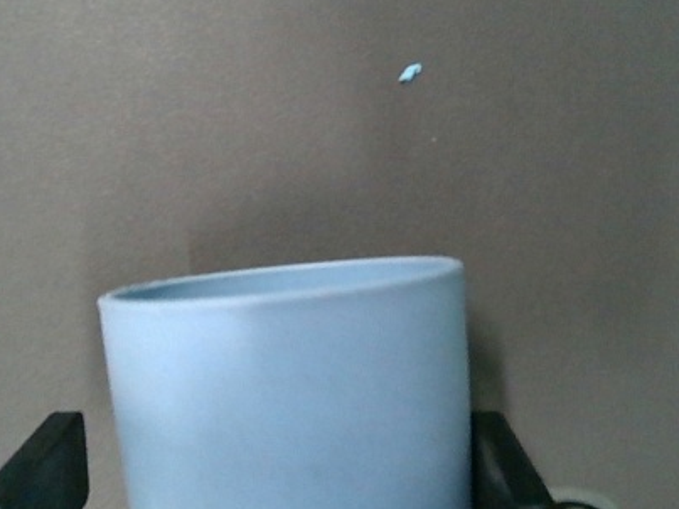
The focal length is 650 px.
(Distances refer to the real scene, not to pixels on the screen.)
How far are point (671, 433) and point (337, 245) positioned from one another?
0.104m

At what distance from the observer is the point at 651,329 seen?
0.186 metres

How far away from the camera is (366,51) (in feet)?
0.618

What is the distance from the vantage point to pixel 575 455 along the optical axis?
7.20 inches

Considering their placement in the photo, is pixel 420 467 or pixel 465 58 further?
pixel 465 58

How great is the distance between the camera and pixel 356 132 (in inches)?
7.35

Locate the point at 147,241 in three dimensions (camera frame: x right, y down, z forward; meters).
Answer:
(-0.055, -0.004, 0.183)

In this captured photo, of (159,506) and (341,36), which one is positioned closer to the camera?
(159,506)

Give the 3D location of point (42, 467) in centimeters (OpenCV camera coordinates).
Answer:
(-5.9, 4.2, 12.9)

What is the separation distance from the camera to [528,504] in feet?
0.388

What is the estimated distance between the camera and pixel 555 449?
0.183 metres

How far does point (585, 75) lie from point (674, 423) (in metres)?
0.100

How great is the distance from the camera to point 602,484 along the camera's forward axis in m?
0.183

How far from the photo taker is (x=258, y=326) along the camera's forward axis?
11.2 cm

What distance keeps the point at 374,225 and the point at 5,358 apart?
0.361ft

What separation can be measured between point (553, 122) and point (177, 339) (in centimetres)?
12.8

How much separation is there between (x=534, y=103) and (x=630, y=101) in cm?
2.8

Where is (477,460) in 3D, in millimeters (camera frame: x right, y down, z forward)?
(29, 44, 145)

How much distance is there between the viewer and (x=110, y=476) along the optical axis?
0.588 ft

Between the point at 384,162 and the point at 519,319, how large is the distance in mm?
57

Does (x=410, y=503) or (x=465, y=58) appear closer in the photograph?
(x=410, y=503)
